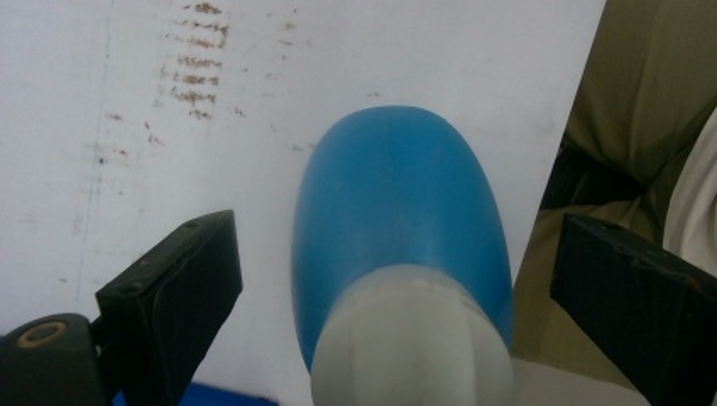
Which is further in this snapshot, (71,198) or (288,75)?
(71,198)

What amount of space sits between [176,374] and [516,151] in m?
0.224

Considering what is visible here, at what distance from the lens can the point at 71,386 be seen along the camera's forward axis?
51 mm

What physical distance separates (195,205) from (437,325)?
231 millimetres

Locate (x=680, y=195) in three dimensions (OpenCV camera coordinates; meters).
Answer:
(0.277, -0.007, 0.313)

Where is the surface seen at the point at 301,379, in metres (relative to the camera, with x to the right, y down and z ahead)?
(-0.041, 0.127, 0.264)

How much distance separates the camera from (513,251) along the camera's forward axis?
0.798ft

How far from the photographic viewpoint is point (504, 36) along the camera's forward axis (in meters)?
0.225

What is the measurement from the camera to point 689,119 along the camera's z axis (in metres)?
0.321

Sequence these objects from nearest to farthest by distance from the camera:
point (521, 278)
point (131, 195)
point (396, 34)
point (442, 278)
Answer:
point (442, 278) < point (396, 34) < point (131, 195) < point (521, 278)

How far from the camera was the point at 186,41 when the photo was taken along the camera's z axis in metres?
0.235

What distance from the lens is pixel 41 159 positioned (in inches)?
9.91

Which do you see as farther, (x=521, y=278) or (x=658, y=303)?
(x=521, y=278)

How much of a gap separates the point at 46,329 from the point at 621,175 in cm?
47.0

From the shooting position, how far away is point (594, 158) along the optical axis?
390 millimetres

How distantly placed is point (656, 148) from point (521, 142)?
211 millimetres

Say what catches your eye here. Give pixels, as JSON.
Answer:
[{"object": "bottle", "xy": [398, 220]}]

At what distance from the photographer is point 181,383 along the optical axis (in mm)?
71
